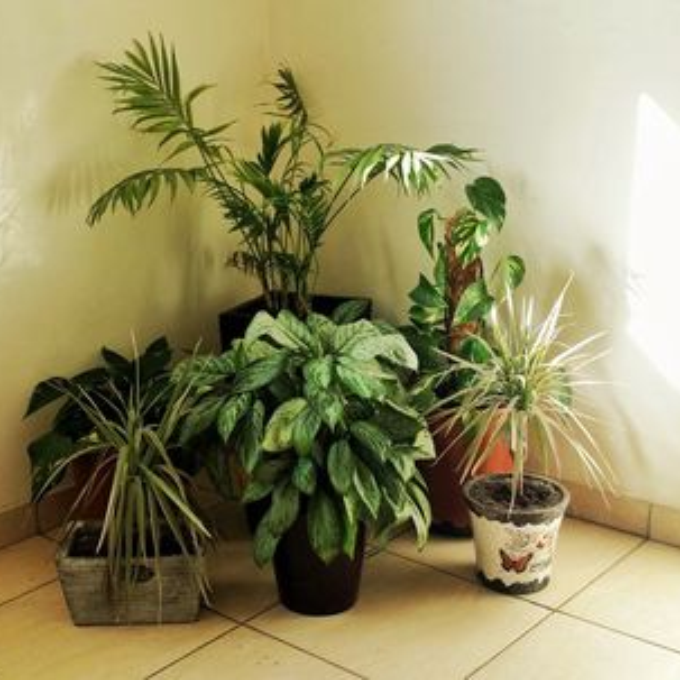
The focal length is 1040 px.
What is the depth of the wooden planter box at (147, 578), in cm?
214.5
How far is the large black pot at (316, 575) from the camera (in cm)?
216.4
